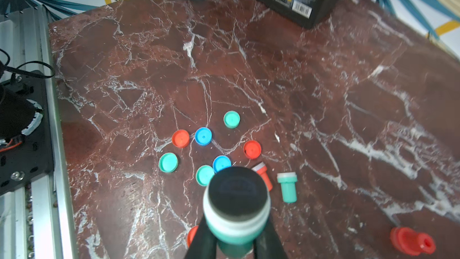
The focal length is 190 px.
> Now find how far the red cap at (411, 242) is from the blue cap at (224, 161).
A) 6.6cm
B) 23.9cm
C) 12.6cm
B
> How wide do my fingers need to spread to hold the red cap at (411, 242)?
2.7cm.
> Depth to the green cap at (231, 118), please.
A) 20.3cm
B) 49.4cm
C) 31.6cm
C
